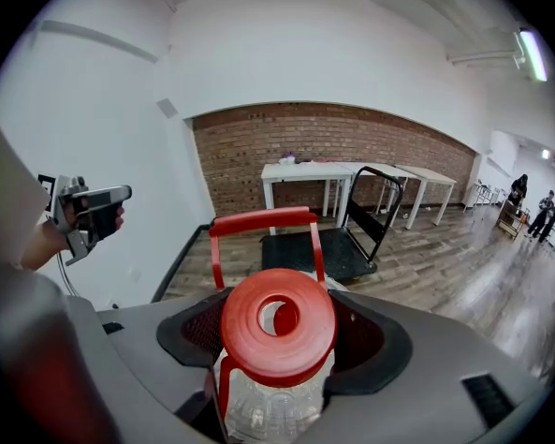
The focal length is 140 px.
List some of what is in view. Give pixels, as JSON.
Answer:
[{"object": "red cap", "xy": [277, 327]}]

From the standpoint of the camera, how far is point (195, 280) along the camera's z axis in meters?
1.16

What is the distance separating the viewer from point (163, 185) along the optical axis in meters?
1.16

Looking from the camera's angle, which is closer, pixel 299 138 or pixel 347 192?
pixel 347 192

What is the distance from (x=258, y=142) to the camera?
4.874ft

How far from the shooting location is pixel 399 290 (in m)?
0.88

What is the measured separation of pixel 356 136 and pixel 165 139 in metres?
2.15

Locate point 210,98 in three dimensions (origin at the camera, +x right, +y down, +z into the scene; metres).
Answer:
(-0.685, -1.244, 1.086)

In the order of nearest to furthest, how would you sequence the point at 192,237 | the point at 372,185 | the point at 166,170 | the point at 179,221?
the point at 166,170 < the point at 179,221 < the point at 192,237 < the point at 372,185

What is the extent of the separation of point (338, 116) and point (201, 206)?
196.3cm

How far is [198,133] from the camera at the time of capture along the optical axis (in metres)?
1.38

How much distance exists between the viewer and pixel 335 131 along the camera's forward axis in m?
1.42

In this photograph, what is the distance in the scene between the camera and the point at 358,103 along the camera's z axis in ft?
3.70

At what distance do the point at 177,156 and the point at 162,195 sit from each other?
48.9 cm

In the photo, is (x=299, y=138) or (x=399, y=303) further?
(x=299, y=138)

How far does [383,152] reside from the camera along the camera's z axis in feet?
4.95

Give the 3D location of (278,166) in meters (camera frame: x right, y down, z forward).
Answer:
(0.009, -0.588, 1.433)

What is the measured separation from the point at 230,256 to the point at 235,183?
35.80 inches
